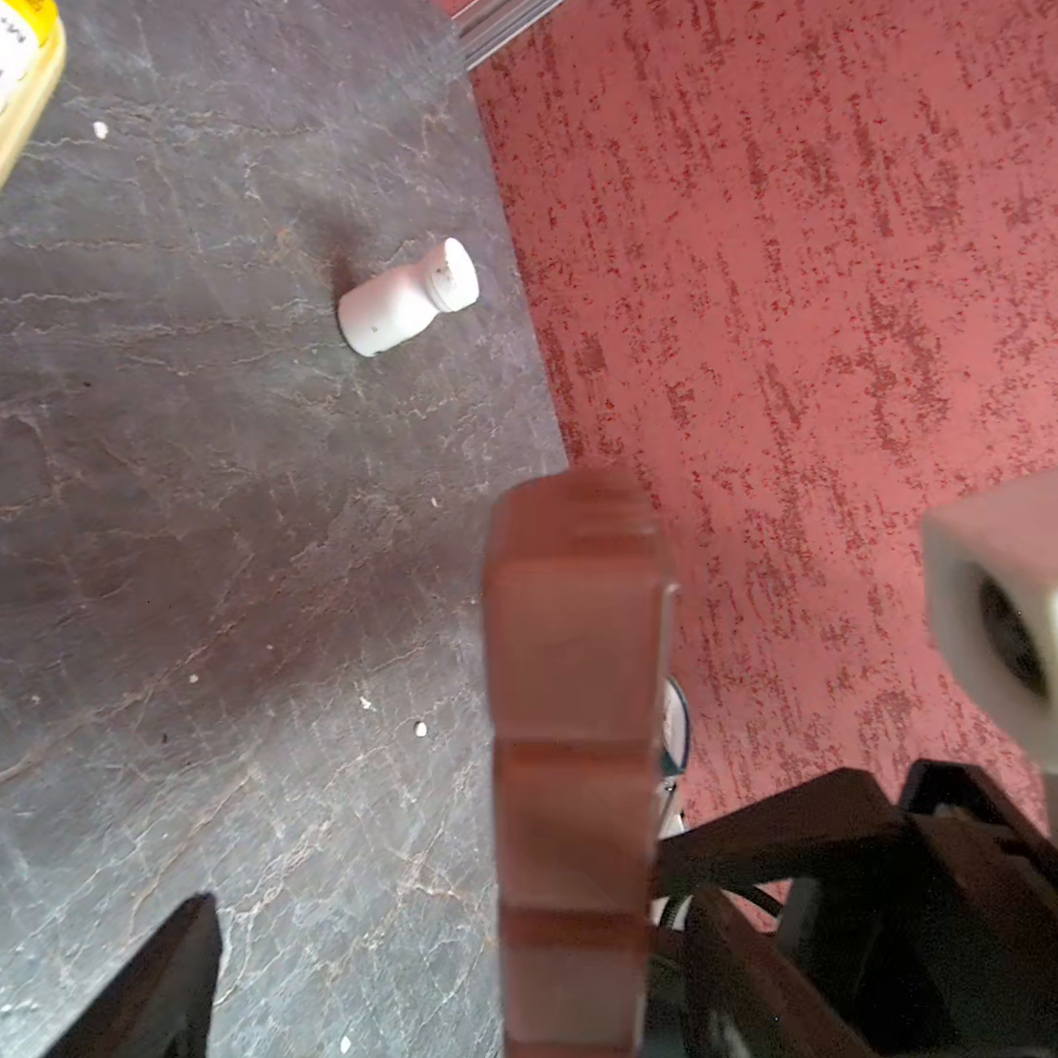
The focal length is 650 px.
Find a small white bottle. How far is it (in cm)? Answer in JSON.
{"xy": [391, 306], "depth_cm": 34.5}
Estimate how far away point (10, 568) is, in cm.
19.1
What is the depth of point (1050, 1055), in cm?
9.6
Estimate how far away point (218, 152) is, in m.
0.311
